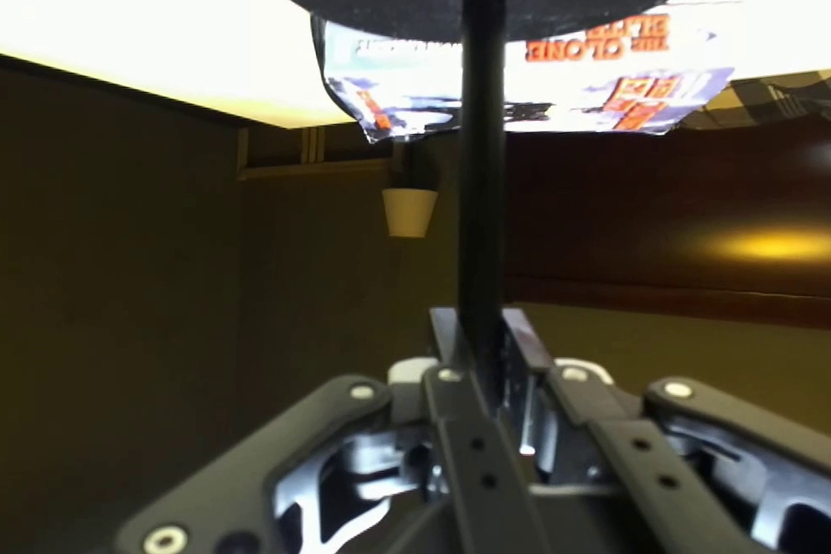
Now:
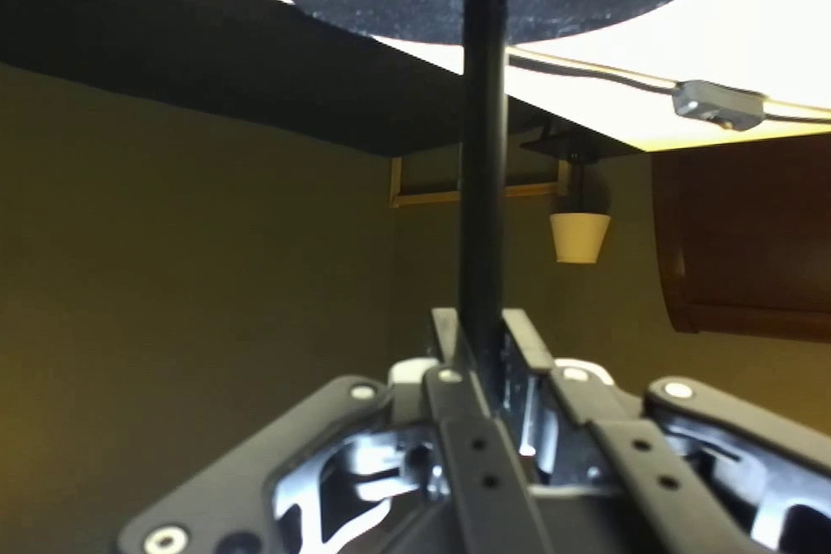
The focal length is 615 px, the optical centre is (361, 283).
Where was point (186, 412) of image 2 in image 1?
[5, 397]
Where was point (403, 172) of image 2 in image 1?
[249, 143]
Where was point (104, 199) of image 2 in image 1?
out of view
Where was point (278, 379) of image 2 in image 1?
[114, 358]
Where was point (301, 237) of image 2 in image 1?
[137, 210]
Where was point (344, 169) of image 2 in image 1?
[185, 139]
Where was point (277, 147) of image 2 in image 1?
[106, 113]
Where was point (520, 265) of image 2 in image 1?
[359, 239]
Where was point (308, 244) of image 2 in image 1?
[146, 217]
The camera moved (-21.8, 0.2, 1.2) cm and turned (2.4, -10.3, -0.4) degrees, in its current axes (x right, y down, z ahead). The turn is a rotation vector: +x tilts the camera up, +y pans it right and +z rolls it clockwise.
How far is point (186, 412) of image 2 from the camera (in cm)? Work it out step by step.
Same point in image 1: (5, 397)
Lens distortion: small
Corrected for the turn = (5, 397) rotated by (-2.4, 10.3, 0.4) degrees = (137, 412)
Parallax in x = 137 − 186 = -49 px
Pixels from centre = 137 − 361 = -224 px
Depth = (focal length × move right − pixels from centre × move ahead) / parallax = (615 × (-21.8) − (-224) × 1.2) / (-49) = (-13407 − (-268.8)) / (-49) = -13138.2 / (-49) = 268.1 cm
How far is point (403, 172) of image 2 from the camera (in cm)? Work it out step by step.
Same point in image 1: (249, 143)
Lens distortion: small
Corrected for the turn = (249, 143) rotated by (-2.4, 10.3, 0.4) degrees = (362, 172)
Parallax in x = 362 − 403 = -41 px
Pixels from centre = 362 − 361 = 1 px
Depth = (focal length × move right − pixels from centre × move ahead) / parallax = (615 × (-21.8) − 1 × 1.2) / (-41) = (-13407 − 1.2) / (-41) = -13408.2 / (-41) = 327.0 cm
